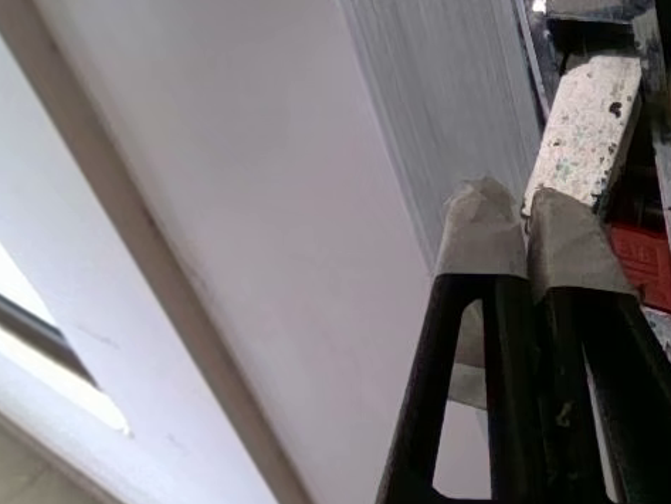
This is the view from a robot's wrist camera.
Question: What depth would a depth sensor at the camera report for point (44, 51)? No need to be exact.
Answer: 32 inches

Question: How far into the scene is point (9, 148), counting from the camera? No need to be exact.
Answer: 38 inches

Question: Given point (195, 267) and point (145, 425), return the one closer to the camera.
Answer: point (195, 267)

